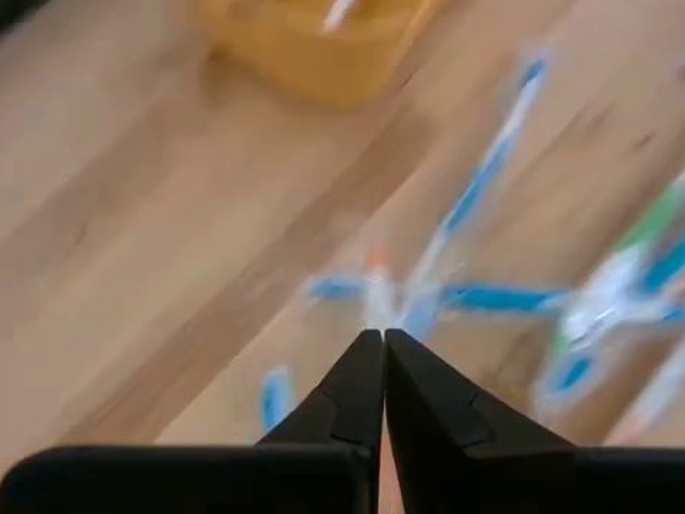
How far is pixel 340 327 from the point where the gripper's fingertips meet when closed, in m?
0.119

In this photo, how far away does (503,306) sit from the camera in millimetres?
227

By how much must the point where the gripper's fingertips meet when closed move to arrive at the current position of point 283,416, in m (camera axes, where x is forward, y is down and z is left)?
(0.108, 0.055, 0.039)

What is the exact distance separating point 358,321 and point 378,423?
0.164m

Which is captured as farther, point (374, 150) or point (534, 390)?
point (374, 150)

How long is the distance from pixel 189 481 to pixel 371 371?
0.049 metres

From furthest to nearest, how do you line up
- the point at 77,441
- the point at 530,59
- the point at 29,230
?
the point at 530,59 → the point at 29,230 → the point at 77,441

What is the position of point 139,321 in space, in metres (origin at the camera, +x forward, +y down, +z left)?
(0.227, 0.032, 0.100)

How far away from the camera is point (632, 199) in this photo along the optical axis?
0.805 ft

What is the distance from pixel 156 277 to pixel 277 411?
0.295 ft

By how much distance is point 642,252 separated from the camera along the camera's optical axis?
0.778ft

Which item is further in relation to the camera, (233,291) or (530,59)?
(530,59)

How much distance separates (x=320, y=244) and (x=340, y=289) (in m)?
0.025

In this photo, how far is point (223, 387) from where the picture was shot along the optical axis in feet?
0.723

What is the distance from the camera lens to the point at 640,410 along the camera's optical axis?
214 mm

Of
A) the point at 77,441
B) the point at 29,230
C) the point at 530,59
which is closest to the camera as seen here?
the point at 77,441

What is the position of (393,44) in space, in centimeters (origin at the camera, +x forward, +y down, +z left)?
(20.1, -9.2, -2.2)

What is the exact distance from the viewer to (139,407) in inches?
8.57

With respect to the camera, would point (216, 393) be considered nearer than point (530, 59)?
Yes

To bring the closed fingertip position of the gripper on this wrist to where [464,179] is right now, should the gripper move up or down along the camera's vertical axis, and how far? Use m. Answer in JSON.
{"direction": "up", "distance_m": 0.062}

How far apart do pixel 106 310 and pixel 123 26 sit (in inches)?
6.44

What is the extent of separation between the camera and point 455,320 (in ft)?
0.745

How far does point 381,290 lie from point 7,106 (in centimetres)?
22.7

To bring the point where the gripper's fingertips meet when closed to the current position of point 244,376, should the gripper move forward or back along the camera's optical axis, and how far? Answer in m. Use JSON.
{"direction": "forward", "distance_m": 0.112}

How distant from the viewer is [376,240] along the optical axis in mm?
238

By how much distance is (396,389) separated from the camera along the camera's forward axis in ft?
0.285

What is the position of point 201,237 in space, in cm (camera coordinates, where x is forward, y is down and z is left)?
(23.8, -1.0, 7.2)
